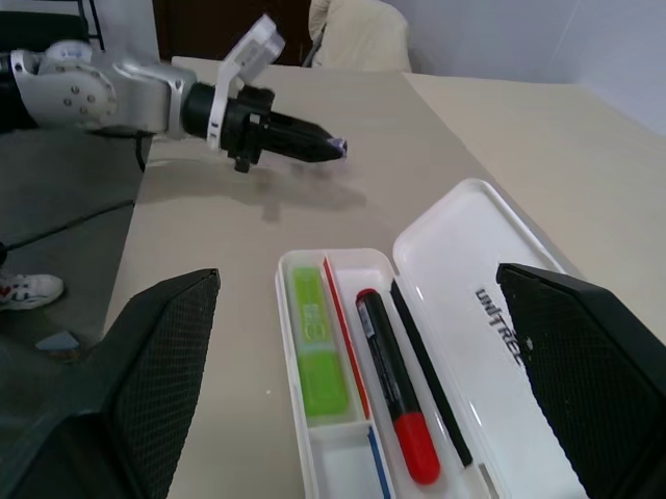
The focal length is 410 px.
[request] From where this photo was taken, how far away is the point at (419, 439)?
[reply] 8.7 inches
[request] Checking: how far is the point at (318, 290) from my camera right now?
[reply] 11.6 inches
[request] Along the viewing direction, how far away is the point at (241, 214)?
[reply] 14.8 inches
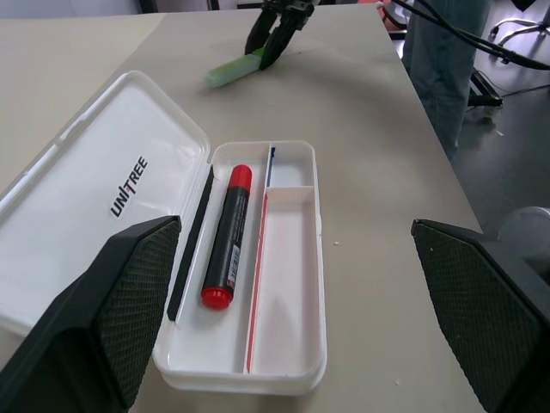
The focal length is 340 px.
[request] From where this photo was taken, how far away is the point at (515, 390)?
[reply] 2.4 inches
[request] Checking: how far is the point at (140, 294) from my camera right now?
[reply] 2.9 inches
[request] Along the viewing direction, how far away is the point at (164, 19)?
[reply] 24.0 inches
